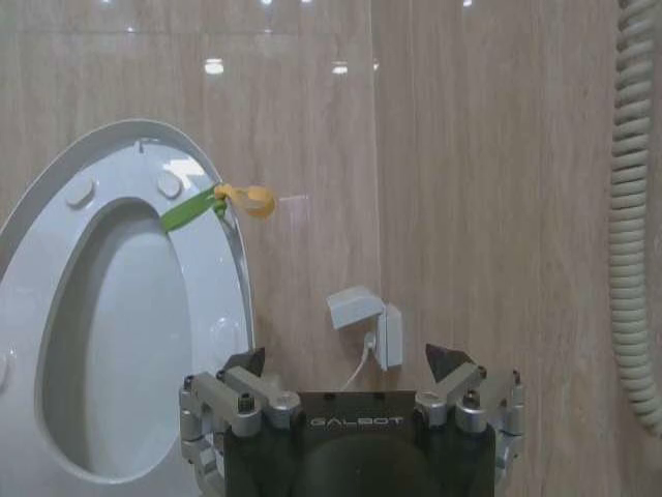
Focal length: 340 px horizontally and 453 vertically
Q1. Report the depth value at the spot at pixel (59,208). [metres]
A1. about 0.51 metres

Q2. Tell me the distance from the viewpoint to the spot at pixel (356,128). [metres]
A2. about 0.87 metres

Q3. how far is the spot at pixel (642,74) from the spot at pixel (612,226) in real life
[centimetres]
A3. about 8 centimetres

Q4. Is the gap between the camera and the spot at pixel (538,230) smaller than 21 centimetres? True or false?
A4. false

